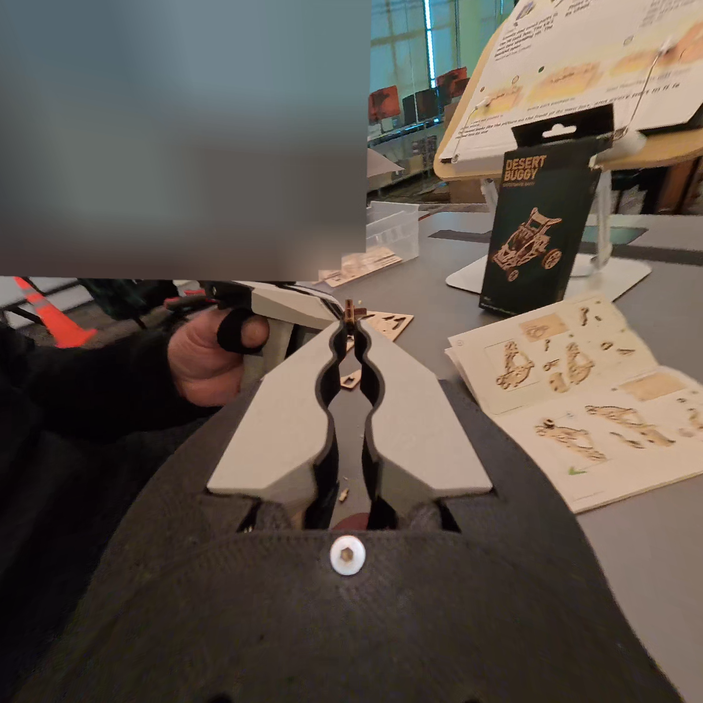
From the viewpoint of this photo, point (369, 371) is 10 centimetres away.
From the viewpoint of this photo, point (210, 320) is 21 centimetres away.
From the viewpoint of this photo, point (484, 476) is 7 centimetres away.
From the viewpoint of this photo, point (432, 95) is 491 centimetres away.
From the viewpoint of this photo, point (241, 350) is 20 centimetres away.
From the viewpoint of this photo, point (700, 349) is 27 centimetres away.
